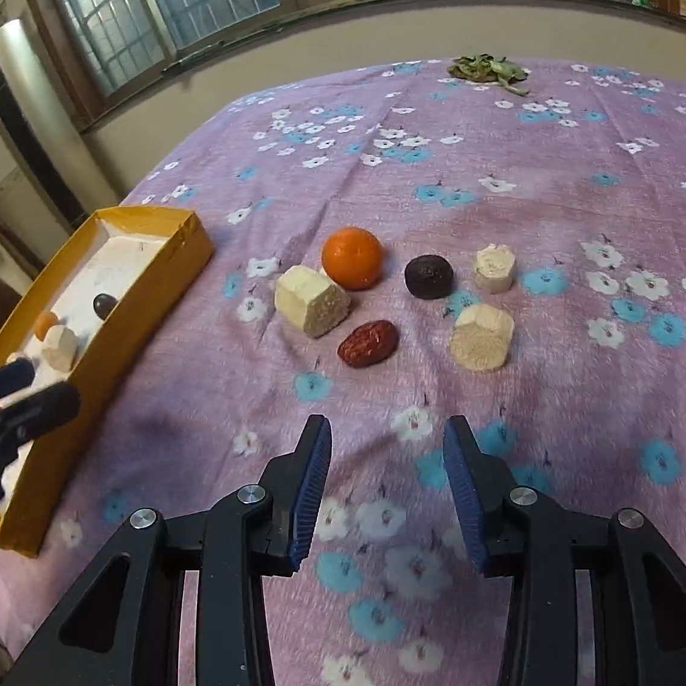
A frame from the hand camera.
Q1. The dark brown round fruit at (430, 277) vs the small orange fruit at (353, 255): which is smaller in real life?
A) the small orange fruit
B) the dark brown round fruit
A1. B

Q2. To bring the small orange fruit at (353, 255) to the purple flowered cloth at (656, 383), should the robot move it toward the left or the right side of the image?
A) left
B) right
A2. B

Q3. quick one: does the purple flowered cloth at (656, 383) move right or left to get to the dark brown round fruit at (430, 277)?
A) left
B) right
A3. A

Q4. Down or up in the picture: which way must the dark brown round fruit at (430, 277) go to end up at the purple flowered cloth at (656, 383)?
A) up
B) down
A4. B

Q5. When the small orange fruit at (353, 255) is moved to the purple flowered cloth at (656, 383), is the motion up or down in the image?
A) up
B) down
A5. B

